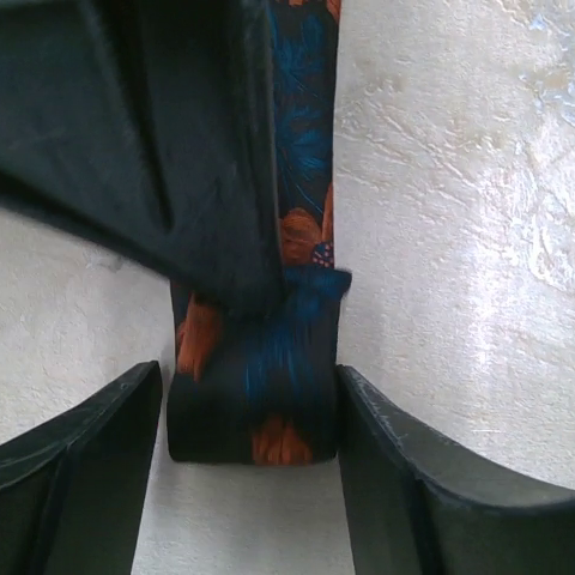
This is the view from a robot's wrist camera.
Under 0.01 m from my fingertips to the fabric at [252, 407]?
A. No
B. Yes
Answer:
A
